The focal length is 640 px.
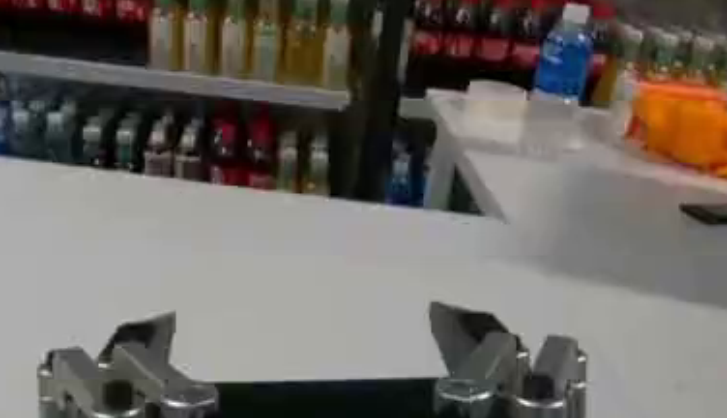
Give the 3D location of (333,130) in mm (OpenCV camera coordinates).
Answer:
(-76, -186, 1523)

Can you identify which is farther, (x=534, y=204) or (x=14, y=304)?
(x=534, y=204)

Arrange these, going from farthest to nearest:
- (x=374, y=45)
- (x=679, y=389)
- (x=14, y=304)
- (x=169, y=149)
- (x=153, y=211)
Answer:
(x=169, y=149) > (x=374, y=45) > (x=153, y=211) > (x=679, y=389) > (x=14, y=304)

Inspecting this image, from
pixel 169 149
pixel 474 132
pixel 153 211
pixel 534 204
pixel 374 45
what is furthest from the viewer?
pixel 169 149

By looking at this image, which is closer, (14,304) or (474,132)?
(14,304)

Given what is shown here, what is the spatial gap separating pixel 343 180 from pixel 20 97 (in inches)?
32.09

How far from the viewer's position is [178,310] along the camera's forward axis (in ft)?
1.44

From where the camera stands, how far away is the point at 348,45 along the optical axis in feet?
4.36

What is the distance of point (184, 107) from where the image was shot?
153.3cm

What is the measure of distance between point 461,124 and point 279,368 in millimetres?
685

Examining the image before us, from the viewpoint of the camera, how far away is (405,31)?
1214 millimetres

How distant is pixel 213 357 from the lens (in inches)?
15.81

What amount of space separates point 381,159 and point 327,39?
272mm

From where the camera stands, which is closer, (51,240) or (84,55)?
(51,240)

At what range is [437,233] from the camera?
24.96 inches

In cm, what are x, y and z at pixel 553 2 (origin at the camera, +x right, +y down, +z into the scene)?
(39.6, -43.5, 138.9)

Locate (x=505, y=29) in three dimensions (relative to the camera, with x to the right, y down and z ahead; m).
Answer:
(0.290, -0.372, 1.360)

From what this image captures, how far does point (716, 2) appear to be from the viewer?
167.8cm

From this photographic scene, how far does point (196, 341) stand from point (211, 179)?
1018 millimetres

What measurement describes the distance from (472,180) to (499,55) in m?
0.63

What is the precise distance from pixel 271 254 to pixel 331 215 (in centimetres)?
10.6

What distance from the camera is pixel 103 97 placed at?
1500 mm

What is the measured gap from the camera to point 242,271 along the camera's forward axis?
0.50m
